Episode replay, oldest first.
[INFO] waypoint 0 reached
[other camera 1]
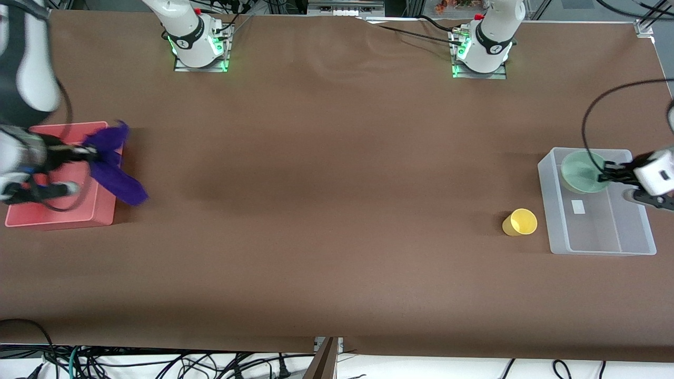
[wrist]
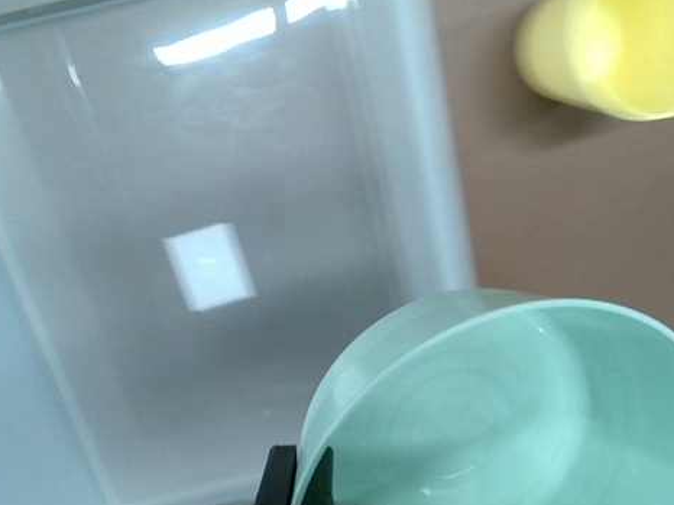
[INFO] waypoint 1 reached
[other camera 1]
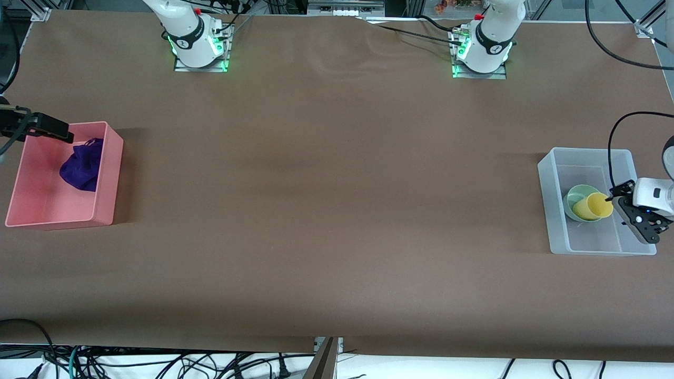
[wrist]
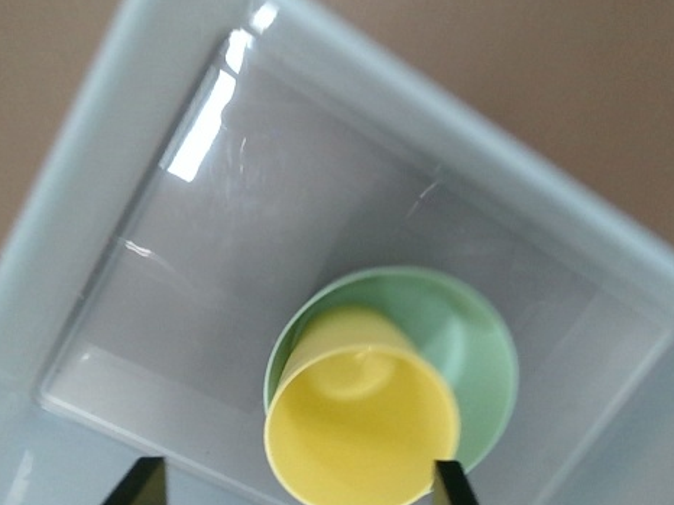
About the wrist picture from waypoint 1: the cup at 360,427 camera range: 10.8 inches
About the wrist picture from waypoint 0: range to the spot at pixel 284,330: 13.3 inches
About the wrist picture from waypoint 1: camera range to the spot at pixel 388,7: 10.5 inches
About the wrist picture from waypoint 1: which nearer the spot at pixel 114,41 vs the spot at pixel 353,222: the spot at pixel 114,41
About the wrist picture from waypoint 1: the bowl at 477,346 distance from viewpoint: 11.6 inches
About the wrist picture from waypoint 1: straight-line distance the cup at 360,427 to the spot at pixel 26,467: 6.4 inches
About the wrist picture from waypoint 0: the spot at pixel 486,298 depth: 5.7 inches
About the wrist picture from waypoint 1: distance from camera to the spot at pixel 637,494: 11.7 inches
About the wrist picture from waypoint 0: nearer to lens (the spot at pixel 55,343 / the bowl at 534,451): the bowl at 534,451
